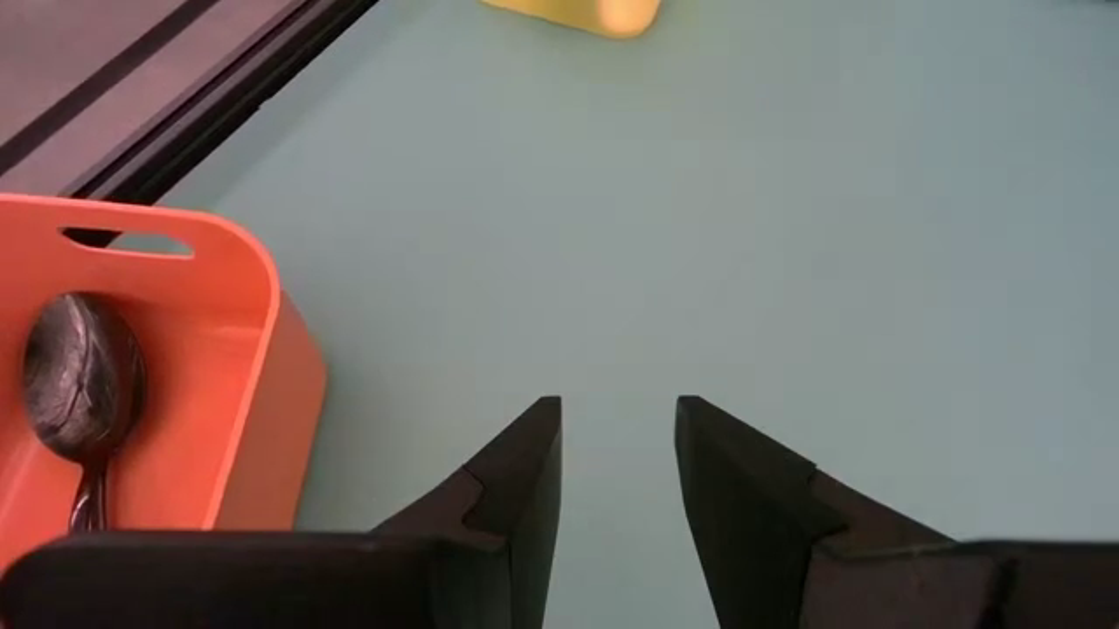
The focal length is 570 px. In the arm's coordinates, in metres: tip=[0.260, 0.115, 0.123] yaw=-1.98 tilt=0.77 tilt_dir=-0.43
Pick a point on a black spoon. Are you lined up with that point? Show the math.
Black spoon: pixel (79, 378)
Spot straight below the gripper: (583, 499)
Gap right in the picture ~ -0.195 m
Gap up in the picture ~ 0.040 m
Picture right, in the arm's axes = (cos(yaw), sin(yaw)) = (cos(-1.98), sin(-1.98)) = (-0.398, -0.917)
Picture up, in the arm's axes = (-sin(yaw), cos(yaw)) = (0.917, -0.398)
Move = gap right * picture right + gap up * picture up = -0.195 * (-0.398, -0.917) + 0.040 * (0.917, -0.398) = (0.114, 0.163) m
Target = tip + move = (0.260, 0.115) + (0.114, 0.163) = (0.374, 0.278) m
Length of the move = sqrt(0.114**2 + 0.163**2) = 0.199 m
Lined up (within 0.02 m)? 0.199 >= 0.02, so no
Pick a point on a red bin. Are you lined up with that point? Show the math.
Red bin: pixel (212, 378)
Spot straight below the gripper: (583, 499)
Gap right in the picture ~ -0.162 m
Gap up in the picture ~ 0.049 m
Picture right, in the arm's axes = (cos(yaw), sin(yaw)) = (cos(-1.98), sin(-1.98)) = (-0.398, -0.917)
Picture up, in the arm's axes = (-sin(yaw), cos(yaw)) = (0.917, -0.398)
Move = gap right * picture right + gap up * picture up = -0.162 * (-0.398, -0.917) + 0.049 * (0.917, -0.398) = (0.109, 0.129) m
Target = tip + move = (0.260, 0.115) + (0.109, 0.129) = (0.369, 0.244) m
Length of the move = sqrt(0.109**2 + 0.129**2) = 0.169 m
Lined up (within 0.02 m)? 0.169 >= 0.02, so no
